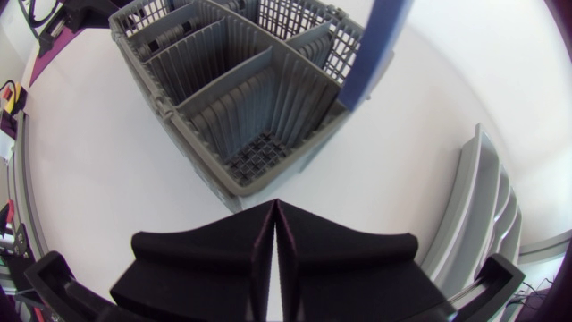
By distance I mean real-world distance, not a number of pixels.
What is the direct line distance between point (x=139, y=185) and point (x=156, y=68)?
Estimated: 12.1cm.

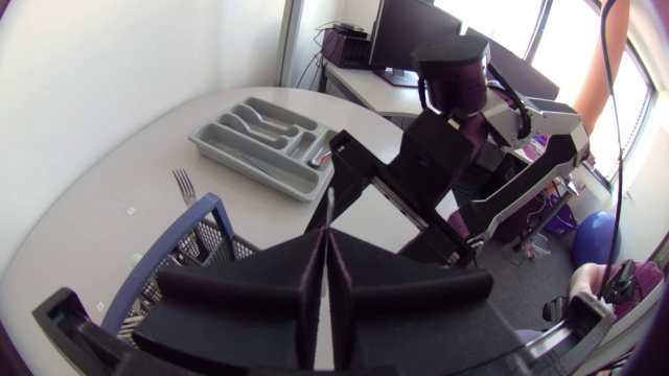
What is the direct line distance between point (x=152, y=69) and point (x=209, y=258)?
Estimated: 65.3cm.

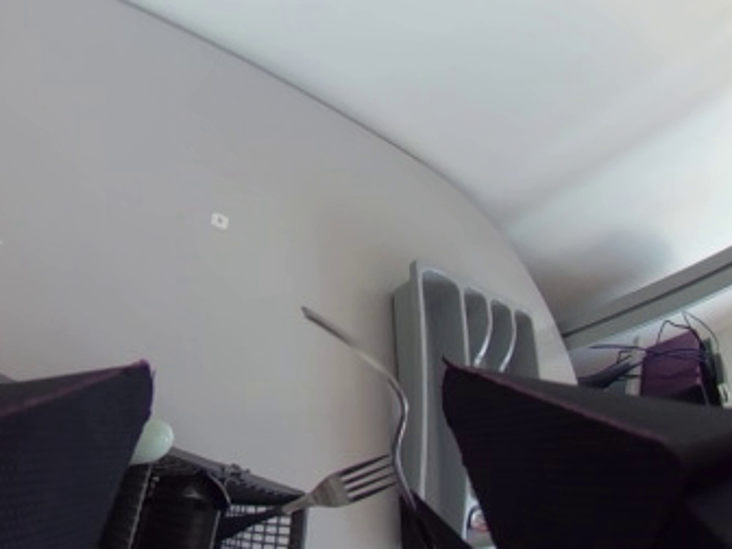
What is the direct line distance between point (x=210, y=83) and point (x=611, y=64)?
Estimated: 58.8cm.

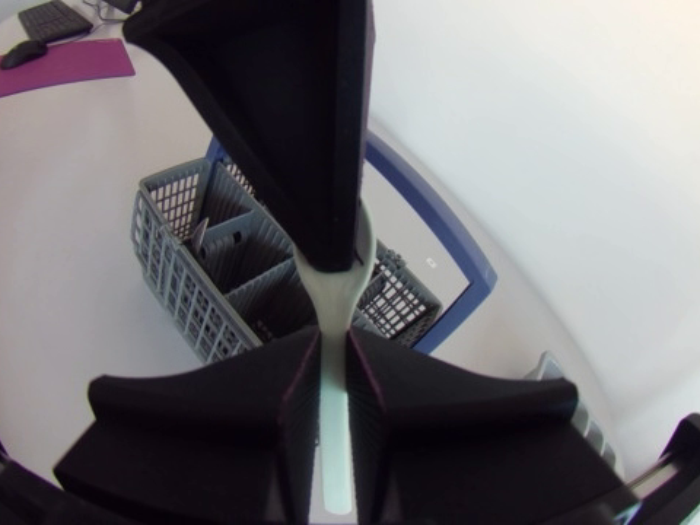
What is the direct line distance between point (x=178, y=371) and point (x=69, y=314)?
Estimated: 11.7cm.

